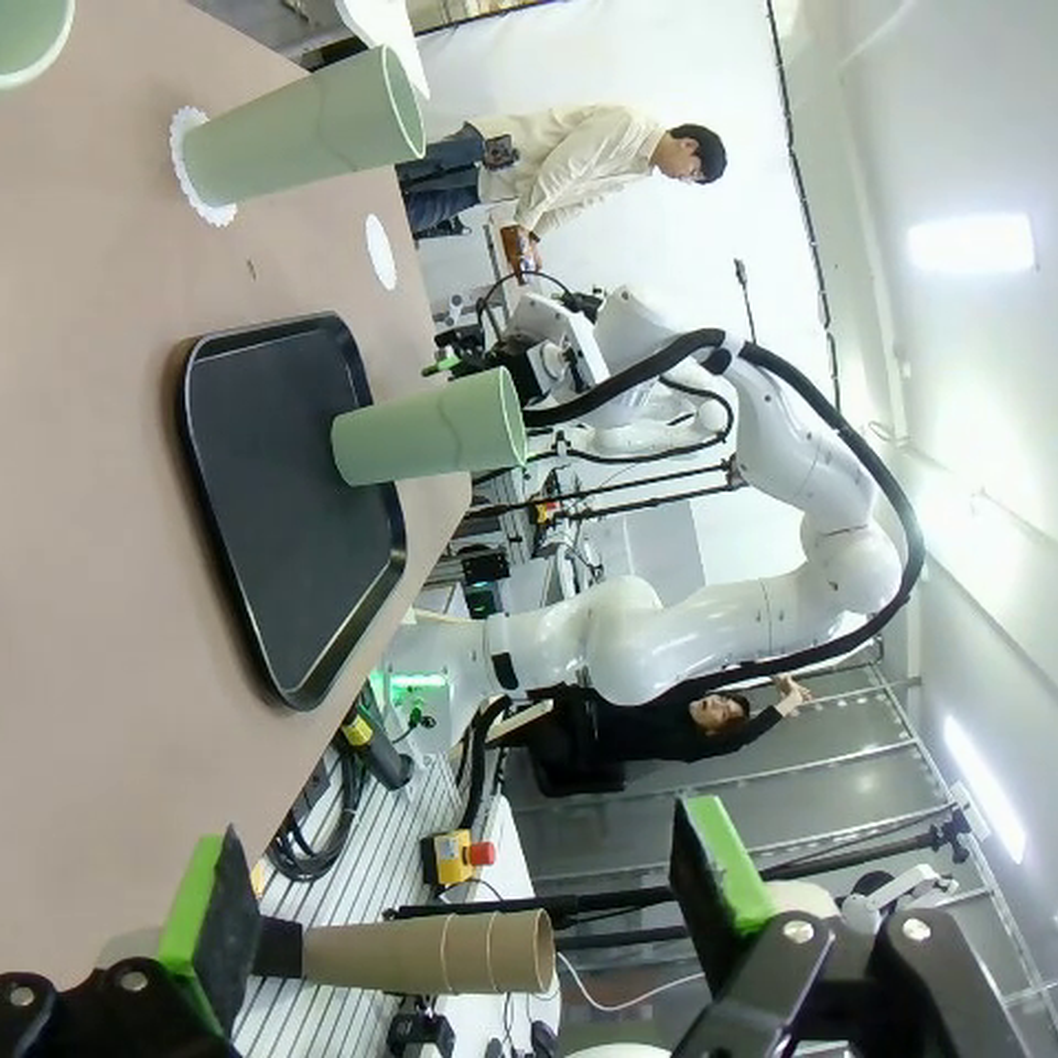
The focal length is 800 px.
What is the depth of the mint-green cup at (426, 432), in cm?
67.3
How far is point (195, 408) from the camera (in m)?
0.472
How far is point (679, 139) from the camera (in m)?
2.312
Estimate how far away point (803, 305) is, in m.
3.522
